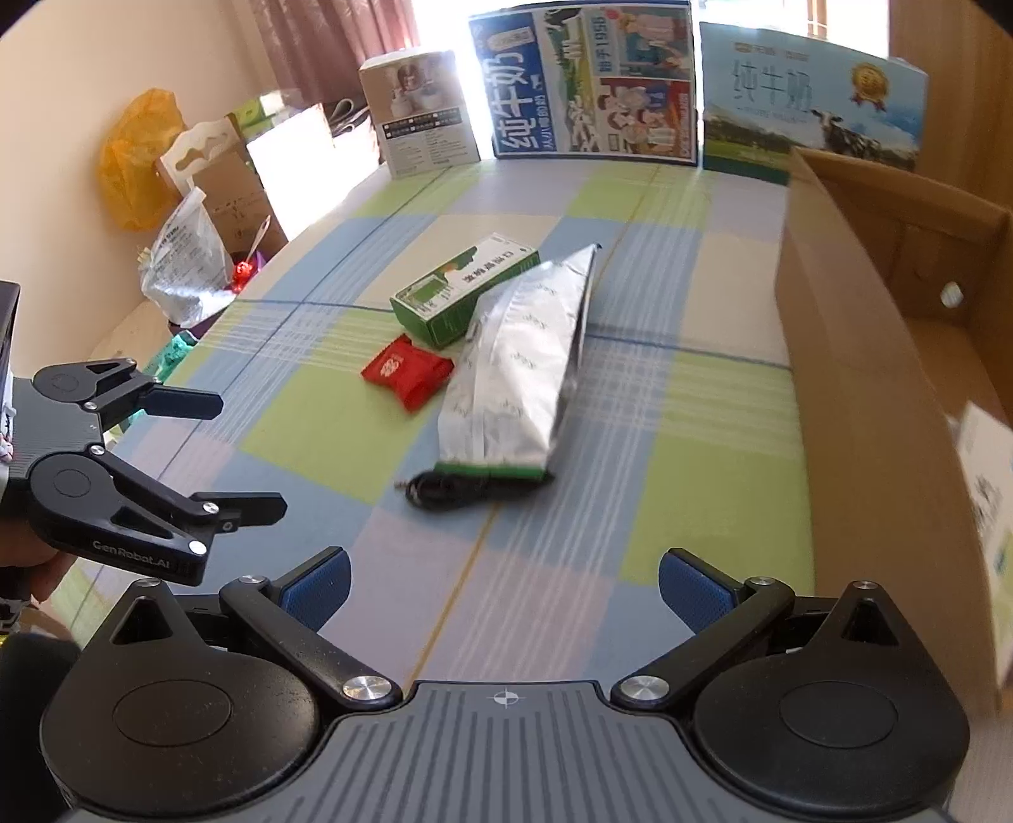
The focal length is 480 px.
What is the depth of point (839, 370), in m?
0.19
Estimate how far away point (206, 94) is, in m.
1.20
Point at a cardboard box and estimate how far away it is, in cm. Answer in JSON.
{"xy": [887, 352], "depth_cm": 13.2}
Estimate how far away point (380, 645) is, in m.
0.22
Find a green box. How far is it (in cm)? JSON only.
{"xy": [434, 307], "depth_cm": 33.6}
